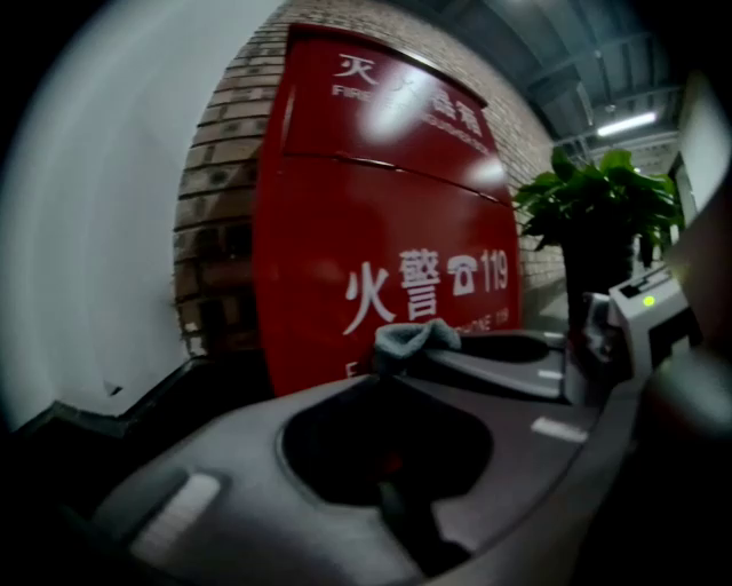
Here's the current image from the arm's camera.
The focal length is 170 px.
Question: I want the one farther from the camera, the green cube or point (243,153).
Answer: not visible

